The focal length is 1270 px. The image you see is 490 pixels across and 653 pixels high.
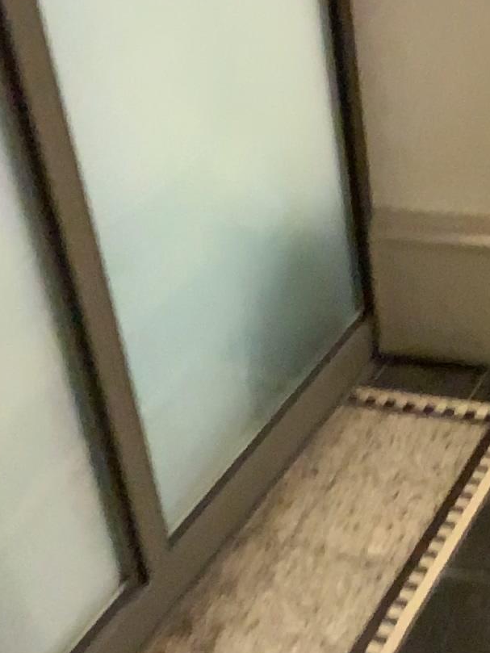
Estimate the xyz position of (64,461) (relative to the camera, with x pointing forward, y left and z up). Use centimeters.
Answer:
(169, 24, -18)

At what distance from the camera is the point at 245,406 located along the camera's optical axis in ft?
7.04

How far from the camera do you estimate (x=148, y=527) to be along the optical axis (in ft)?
6.07

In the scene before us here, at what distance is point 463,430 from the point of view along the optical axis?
88.6 inches

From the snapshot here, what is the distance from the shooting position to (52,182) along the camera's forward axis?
159 cm

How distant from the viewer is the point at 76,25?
1.60 m

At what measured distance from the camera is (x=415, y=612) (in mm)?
1853

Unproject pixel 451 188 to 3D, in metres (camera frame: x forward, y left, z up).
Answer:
(2.28, -0.37, 0.25)

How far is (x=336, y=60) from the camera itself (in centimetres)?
226

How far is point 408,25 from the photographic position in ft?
7.14

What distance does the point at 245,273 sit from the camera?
208 centimetres
